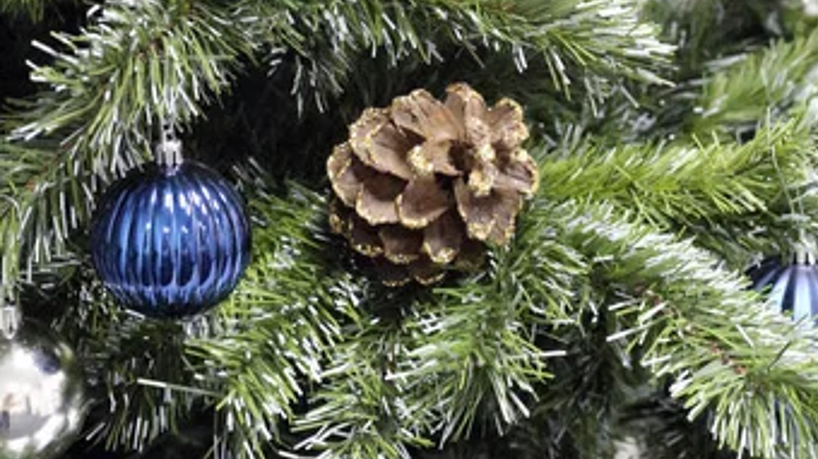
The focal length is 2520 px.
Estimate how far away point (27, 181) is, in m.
0.98
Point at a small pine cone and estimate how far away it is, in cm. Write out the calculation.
Position in the image: (431, 183)
Endpoints: (340, 234), (525, 126)
Apparent size = √((525 − 340)² + (234 − 126)²) = 214 px
Physical size ≈ 8.7 cm
Distance = focal length × physical size ÷ apparent size = 2520 × 8.7 ÷ 214 = 102.4 cm
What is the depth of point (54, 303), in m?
1.08
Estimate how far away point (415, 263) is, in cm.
102.5
